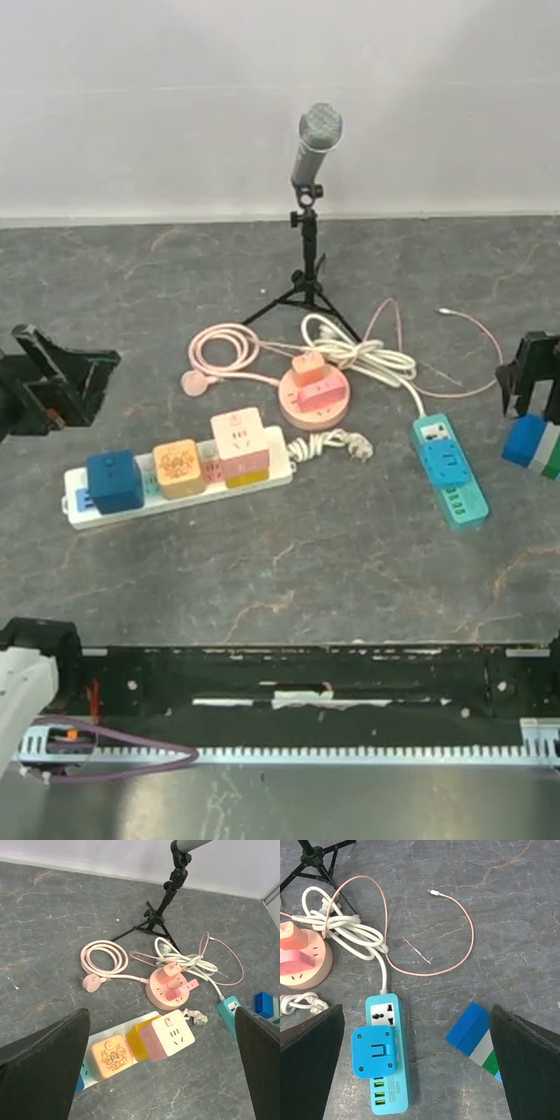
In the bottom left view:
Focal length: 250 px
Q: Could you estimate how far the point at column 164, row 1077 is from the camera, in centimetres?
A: 50.3 centimetres
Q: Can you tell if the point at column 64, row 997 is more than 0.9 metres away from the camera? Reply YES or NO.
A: NO
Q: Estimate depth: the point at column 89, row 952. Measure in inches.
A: 22.2 inches
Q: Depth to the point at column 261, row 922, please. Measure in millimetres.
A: 886 millimetres
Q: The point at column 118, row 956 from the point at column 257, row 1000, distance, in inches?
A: 15.8 inches
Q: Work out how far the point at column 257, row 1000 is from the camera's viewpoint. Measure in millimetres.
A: 677 millimetres
